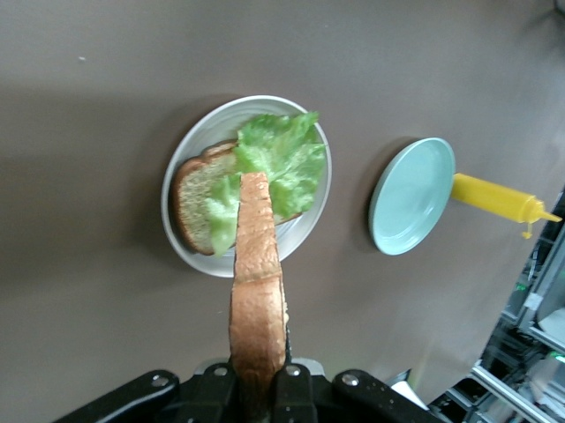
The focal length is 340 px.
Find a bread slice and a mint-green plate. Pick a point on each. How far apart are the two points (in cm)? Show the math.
Bread slice: at (258, 310), depth ≈ 11.4 cm
Mint-green plate: at (412, 189), depth ≈ 56.5 cm
Gap in the image plane ≈ 23.2 cm
Depth gap = 56.5 − 11.4 = 45.1 cm
Straight-line distance = √(gap in the image plane² + depth gap²) = √(23.2² + 45.1²) = 50.7 cm
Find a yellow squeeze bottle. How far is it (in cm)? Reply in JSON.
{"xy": [505, 202], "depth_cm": 56.0}
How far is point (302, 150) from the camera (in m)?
0.356
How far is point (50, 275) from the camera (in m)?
0.294
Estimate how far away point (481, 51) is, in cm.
53.4
